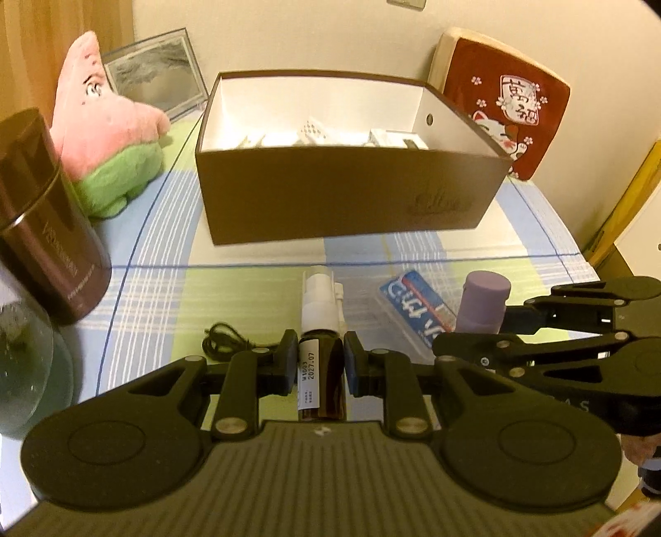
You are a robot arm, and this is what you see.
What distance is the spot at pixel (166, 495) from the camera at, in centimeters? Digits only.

3.7

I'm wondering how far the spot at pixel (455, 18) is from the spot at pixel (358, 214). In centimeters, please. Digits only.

56.4

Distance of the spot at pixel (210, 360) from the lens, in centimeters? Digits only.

23.9

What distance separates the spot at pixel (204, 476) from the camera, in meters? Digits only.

0.043

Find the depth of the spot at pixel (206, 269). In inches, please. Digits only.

11.8

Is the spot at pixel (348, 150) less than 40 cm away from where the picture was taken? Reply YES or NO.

YES

